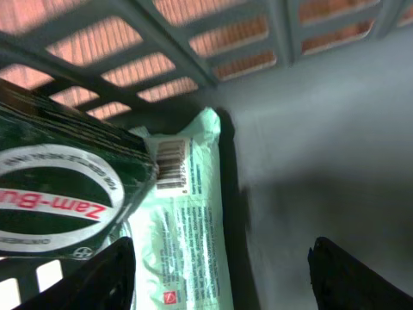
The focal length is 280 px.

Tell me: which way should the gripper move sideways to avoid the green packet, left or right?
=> Right.
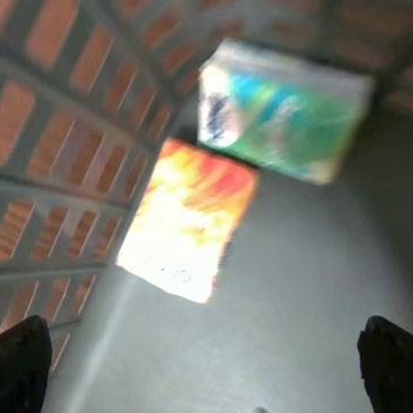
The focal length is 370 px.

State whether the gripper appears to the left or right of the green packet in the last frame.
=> Left.
